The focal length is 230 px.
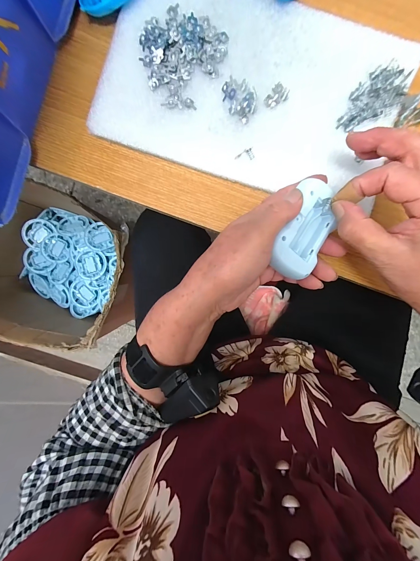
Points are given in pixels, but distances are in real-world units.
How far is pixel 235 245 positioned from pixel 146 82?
206 millimetres

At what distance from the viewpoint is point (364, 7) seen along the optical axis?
249 millimetres

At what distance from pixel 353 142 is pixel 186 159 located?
0.504 feet

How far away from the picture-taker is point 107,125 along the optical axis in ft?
0.81

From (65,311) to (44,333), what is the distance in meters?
0.24

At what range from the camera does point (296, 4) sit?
240 mm

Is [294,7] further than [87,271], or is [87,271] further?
[87,271]

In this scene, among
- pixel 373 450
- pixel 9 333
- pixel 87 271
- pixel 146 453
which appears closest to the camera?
pixel 373 450

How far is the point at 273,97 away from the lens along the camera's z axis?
238 mm

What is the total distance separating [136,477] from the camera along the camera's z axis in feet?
0.65

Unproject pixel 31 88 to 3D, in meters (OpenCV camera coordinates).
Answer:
(-0.181, -0.195, 0.238)

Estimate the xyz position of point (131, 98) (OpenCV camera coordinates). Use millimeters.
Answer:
(-82, -189, 243)

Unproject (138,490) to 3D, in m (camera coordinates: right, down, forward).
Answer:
(-0.059, 0.171, 0.191)

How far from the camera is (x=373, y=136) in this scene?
0.596 ft

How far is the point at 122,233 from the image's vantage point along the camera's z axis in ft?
1.97

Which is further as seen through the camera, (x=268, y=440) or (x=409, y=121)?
(x=409, y=121)

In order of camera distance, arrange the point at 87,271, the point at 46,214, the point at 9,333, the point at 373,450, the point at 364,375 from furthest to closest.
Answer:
the point at 46,214 → the point at 87,271 → the point at 9,333 → the point at 364,375 → the point at 373,450

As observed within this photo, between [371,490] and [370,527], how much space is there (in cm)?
2.7

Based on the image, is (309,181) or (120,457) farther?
(120,457)

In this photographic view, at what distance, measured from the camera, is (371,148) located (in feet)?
0.61

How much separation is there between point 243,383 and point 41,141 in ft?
1.14

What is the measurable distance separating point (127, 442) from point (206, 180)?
287 mm

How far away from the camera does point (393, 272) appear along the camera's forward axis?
0.590 ft
